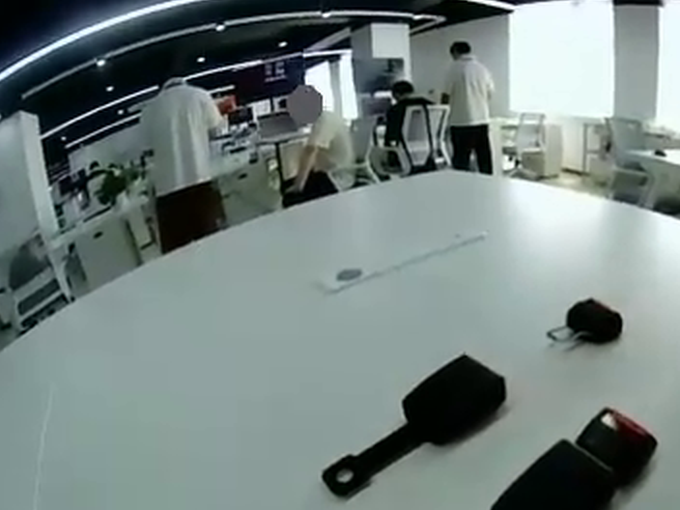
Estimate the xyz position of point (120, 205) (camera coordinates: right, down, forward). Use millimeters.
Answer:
(-1631, -445, 2713)

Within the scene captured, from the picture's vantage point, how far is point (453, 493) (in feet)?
0.734

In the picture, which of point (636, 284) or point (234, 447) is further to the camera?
point (636, 284)

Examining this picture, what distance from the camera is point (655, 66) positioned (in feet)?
10.202

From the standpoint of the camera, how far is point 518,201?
0.824m

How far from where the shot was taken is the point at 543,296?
435 millimetres

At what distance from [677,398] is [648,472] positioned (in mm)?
94

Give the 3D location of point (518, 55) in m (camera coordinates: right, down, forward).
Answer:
(2.063, -2.760, 4.585)

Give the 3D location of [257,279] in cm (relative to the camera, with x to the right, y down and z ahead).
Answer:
(-13.0, 3.3, 63.9)

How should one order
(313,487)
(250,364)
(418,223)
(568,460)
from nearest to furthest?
(568,460) → (313,487) → (250,364) → (418,223)

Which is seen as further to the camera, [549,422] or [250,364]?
[250,364]

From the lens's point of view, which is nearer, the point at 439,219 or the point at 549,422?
the point at 549,422

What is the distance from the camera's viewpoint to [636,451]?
190 mm

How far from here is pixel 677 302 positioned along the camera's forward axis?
373mm

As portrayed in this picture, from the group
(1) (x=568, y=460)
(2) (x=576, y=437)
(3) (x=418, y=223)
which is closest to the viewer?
(1) (x=568, y=460)

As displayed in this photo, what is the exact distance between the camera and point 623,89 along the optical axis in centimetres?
348.6

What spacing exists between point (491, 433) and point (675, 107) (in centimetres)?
455.5

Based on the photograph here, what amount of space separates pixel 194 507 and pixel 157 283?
1.835 feet

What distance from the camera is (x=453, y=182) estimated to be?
1057 millimetres

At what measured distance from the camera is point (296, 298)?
21.34 inches

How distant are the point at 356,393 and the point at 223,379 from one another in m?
0.152

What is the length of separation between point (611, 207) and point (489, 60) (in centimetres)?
519.2

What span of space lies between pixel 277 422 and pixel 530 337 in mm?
255
